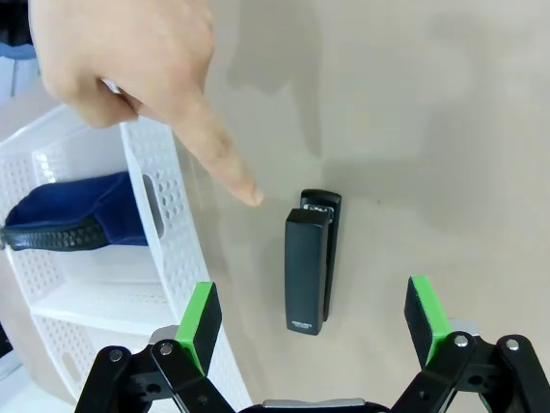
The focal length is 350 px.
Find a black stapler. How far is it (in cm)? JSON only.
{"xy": [311, 236], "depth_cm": 23.7}
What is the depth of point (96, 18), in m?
0.115
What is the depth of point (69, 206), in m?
0.286
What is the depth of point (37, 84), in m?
0.346
